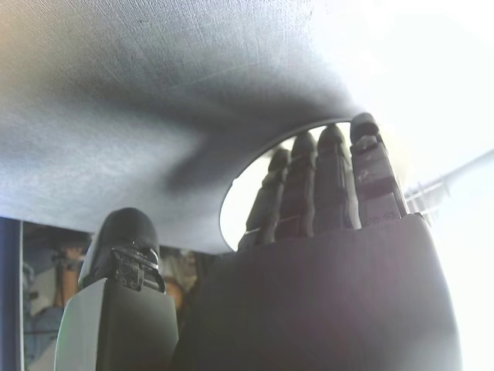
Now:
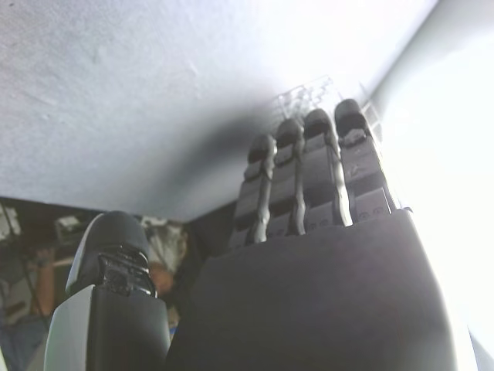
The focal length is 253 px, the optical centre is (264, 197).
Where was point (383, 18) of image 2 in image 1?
out of view
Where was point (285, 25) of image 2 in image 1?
[426, 147]
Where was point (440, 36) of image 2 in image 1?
out of view
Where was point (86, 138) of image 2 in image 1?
[200, 205]
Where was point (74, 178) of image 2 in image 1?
[168, 228]
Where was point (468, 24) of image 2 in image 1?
out of view
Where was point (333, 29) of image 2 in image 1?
[464, 150]
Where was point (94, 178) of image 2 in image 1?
[183, 229]
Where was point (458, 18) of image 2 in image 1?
out of view
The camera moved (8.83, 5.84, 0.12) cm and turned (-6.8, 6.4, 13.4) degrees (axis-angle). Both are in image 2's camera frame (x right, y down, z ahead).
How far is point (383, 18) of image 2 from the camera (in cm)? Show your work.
Same point in image 1: out of view, so can't triangulate
Depth by eye ~ 31.2 cm
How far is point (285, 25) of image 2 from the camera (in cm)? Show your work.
Same point in image 1: (426, 147)
Lens distortion: small
Without the rotation = (426, 147) rotated by (6.8, -6.4, -13.4) degrees = (375, 86)
Parallax in x = 375 - 285 = 90 px
Pixels from centre = 375 - 264 = 111 px
Depth = (focal length * move right - pixels from centre * move ahead) / parallax = (253 * 8.83 - 111 * 0.12) / 90 = (2233.99 - 13.32) / 90 = 2220.67 / 90 = 24.7 cm
